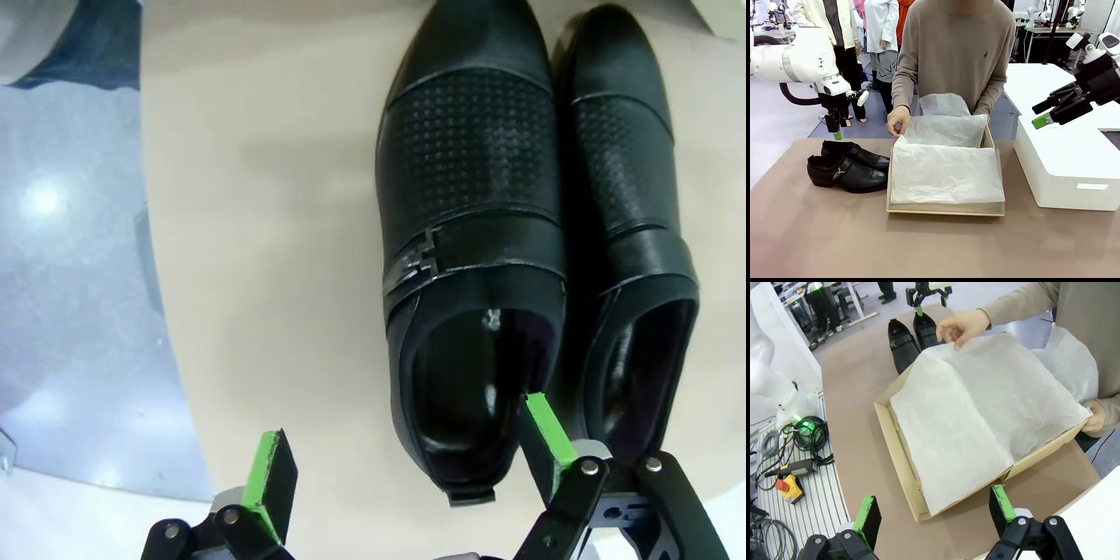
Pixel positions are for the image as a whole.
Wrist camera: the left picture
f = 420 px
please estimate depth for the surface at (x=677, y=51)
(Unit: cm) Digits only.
20
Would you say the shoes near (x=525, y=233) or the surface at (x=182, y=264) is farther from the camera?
surface at (x=182, y=264)
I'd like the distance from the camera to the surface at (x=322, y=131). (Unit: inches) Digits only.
9
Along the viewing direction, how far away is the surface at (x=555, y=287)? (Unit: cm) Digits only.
16
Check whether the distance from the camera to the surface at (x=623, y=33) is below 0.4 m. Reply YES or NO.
YES
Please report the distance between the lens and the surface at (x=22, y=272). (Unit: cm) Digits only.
109
